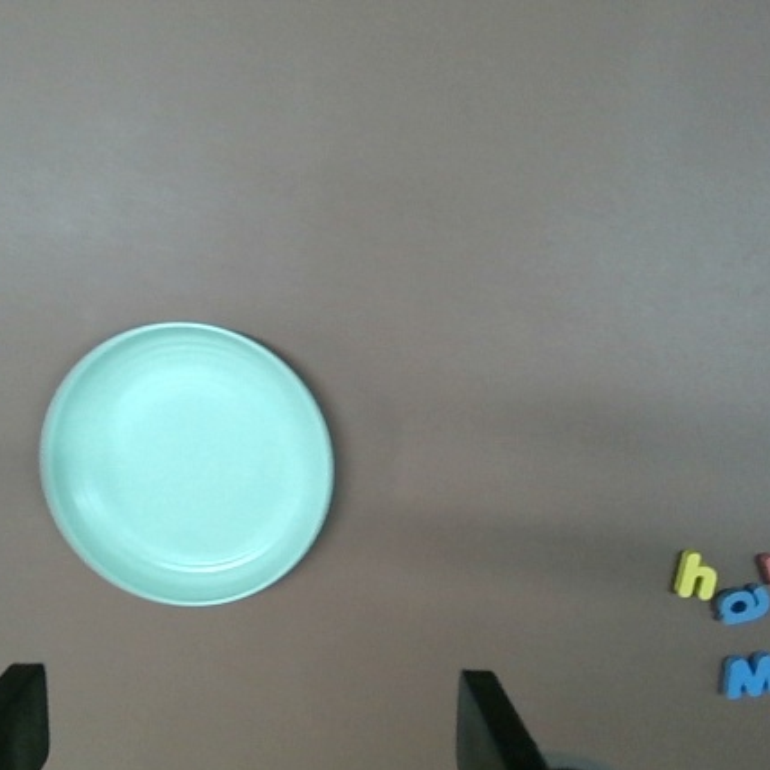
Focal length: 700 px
[request] Give the end-effector-frame move to the blue plate @ (188, 454), all three parts. [centimeters] Count right and down and forward as positive.
[reply] -6.9, -2.2, 33.5
